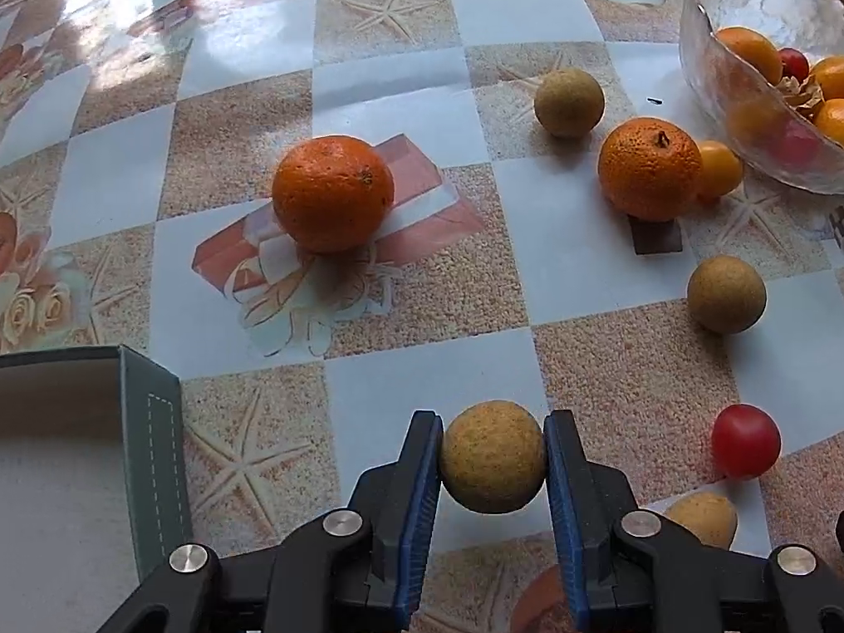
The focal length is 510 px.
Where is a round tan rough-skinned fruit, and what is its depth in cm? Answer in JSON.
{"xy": [493, 456], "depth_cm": 10.5}
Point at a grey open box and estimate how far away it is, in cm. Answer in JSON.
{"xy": [153, 434], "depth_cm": 12.0}
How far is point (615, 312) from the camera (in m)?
0.17
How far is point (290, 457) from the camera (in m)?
0.14
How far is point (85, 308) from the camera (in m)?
0.15
